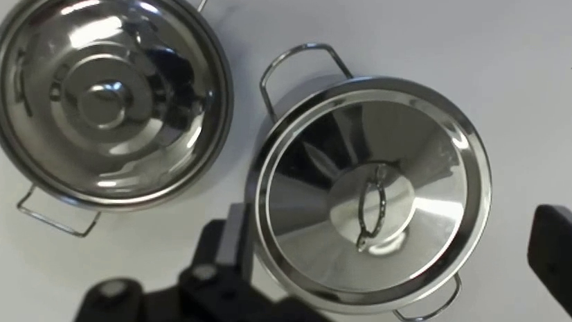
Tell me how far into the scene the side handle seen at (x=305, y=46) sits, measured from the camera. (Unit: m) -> ~0.252 m
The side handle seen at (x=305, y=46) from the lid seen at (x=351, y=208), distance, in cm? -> ~9.2 cm
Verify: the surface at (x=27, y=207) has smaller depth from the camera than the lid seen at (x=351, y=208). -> No
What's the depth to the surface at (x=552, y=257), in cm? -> ~14.7 cm
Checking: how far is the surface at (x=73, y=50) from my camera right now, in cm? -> ~20.8 cm
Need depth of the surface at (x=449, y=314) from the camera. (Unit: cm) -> ~29.7 cm
